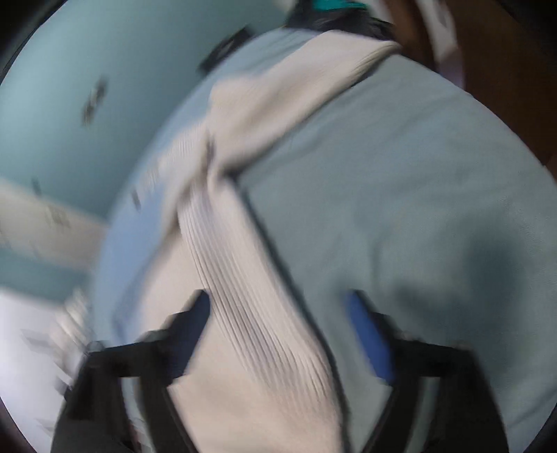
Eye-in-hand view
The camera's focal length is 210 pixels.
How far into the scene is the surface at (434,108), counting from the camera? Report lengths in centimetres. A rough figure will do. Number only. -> 13
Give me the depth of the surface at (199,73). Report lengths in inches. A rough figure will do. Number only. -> 44
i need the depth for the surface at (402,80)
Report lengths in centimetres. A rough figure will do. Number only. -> 15
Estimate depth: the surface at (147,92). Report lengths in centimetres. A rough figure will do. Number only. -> 104
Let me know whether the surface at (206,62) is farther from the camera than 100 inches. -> No.
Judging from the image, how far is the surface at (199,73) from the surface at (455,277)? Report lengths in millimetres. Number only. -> 1675
